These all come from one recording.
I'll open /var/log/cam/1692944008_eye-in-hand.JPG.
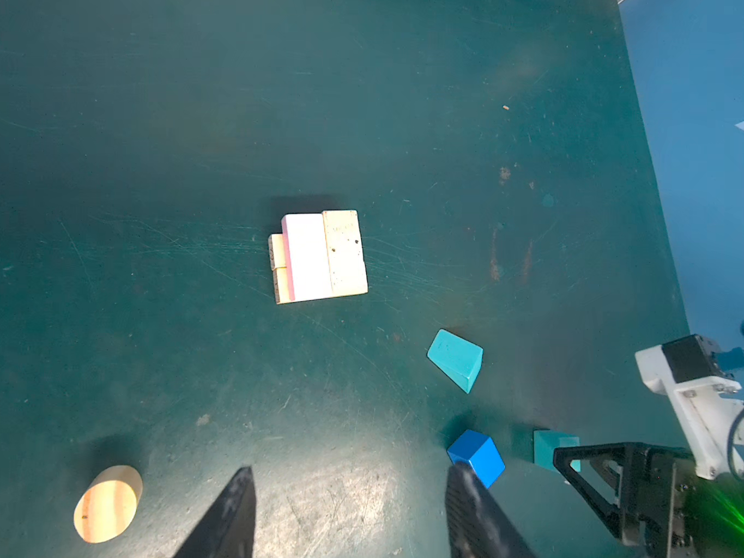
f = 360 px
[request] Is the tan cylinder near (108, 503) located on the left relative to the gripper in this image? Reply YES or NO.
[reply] YES
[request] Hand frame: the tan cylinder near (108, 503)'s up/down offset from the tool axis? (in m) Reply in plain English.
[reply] Estimate: 0.115m down.
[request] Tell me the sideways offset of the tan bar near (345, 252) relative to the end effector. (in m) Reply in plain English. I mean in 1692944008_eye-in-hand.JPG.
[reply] 0.002m left, more or less.
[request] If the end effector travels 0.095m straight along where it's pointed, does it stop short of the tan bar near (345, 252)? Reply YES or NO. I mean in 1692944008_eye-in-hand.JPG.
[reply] YES
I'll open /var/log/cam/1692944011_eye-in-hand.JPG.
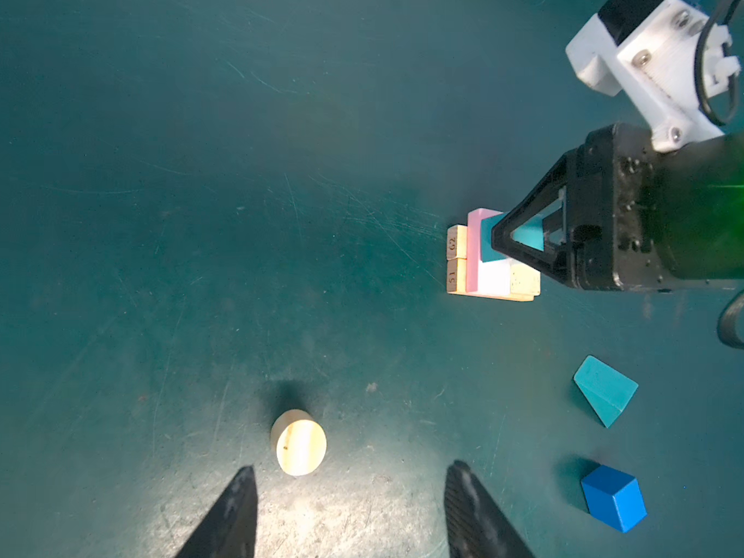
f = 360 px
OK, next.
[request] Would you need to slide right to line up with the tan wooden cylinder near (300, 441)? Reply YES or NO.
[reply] NO
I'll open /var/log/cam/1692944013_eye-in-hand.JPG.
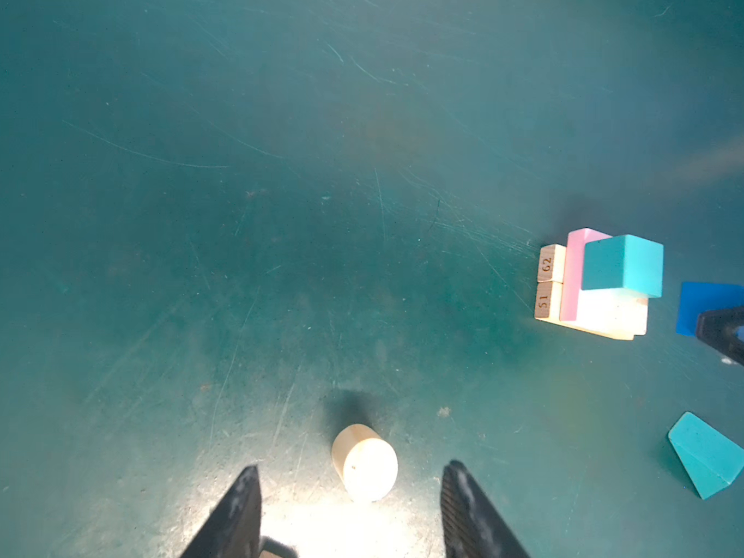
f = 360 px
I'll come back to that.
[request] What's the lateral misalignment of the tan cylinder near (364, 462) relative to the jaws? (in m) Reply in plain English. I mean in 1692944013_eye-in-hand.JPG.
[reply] My estimate is 0.008m right.
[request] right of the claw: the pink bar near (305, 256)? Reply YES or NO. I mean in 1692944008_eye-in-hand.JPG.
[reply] NO
